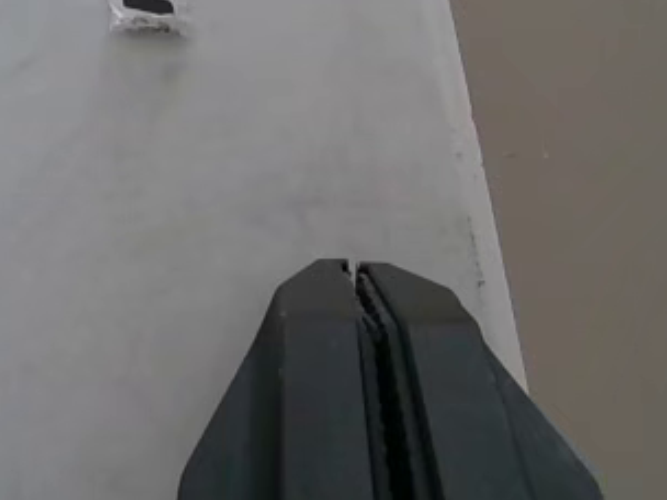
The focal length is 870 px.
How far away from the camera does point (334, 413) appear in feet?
0.216

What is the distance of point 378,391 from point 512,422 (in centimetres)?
1.1

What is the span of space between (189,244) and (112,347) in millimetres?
15

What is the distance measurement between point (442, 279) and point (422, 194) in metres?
0.011

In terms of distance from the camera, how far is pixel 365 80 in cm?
11.3

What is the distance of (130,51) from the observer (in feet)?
0.339

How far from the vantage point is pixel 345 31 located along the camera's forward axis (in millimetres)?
113

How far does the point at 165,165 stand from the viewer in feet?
0.337

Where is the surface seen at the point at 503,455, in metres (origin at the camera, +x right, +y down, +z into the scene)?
(0.013, 0.015, 0.065)

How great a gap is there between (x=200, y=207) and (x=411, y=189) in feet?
0.091

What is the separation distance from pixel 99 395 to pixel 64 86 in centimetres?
3.7

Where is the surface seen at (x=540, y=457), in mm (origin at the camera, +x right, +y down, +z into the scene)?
(16, 16, 66)

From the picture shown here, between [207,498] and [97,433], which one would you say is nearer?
[207,498]

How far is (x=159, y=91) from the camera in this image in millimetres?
104

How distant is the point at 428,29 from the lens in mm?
121

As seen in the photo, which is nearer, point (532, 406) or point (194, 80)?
point (532, 406)

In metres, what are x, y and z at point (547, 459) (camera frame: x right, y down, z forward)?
(0.016, 0.016, 0.066)

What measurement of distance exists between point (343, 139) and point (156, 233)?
0.027 m

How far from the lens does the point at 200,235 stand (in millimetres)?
103

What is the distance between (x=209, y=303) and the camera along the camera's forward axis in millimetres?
102

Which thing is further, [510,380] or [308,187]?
[308,187]
